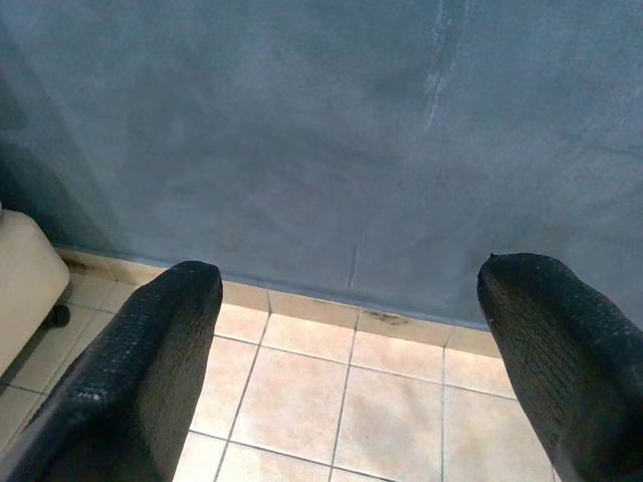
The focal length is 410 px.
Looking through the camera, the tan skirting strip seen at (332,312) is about 33.2 in away.
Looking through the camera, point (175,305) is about 2.9 in away.
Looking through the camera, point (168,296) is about 3.0 in away.
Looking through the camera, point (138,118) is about 22.4 in away.
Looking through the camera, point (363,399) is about 31.0 in away.
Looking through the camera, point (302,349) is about 33.0 in away.
